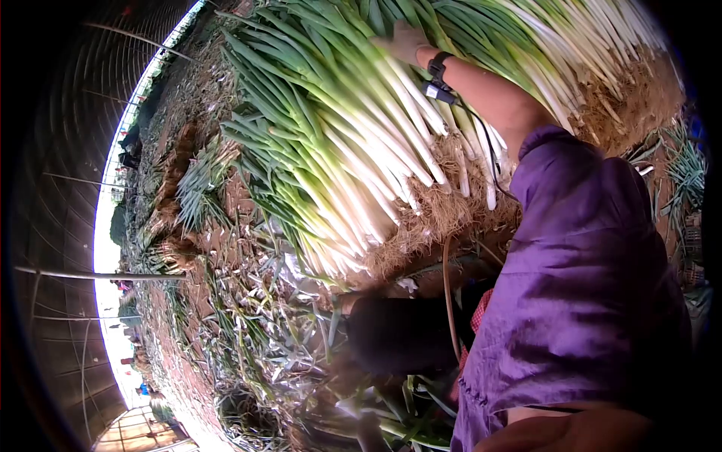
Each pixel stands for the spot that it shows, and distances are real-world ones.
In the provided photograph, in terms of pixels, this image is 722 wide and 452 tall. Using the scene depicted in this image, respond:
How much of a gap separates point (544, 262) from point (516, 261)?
0.034 m

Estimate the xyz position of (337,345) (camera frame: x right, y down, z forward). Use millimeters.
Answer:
(-147, 598, 1064)

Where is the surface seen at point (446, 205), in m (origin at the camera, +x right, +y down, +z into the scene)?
(0.182, -0.051, 0.499)

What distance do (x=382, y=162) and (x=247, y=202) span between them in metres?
1.360

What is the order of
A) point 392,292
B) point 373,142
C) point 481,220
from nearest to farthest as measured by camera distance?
point 373,142 < point 481,220 < point 392,292

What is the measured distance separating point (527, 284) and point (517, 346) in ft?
0.204

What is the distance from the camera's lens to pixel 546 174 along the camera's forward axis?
0.541ft

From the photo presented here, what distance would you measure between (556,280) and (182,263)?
8.843 ft

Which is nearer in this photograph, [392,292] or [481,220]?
[481,220]

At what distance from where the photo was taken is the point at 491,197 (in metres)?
0.603

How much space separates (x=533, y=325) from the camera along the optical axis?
0.160 metres

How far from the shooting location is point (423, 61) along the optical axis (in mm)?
330

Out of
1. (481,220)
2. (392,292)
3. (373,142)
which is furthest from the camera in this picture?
(392,292)

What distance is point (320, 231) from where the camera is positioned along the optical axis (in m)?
0.815

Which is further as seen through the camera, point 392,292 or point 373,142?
point 392,292

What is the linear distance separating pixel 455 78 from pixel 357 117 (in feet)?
0.843

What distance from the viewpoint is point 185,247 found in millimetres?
1897

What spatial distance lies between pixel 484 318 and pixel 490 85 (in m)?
0.317

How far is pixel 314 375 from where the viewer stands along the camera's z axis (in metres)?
1.155

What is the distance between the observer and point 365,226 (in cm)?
61.8

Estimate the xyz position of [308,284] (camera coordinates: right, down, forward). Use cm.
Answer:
(-30.1, 29.9, 116.4)

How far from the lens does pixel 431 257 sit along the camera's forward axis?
3.022 feet
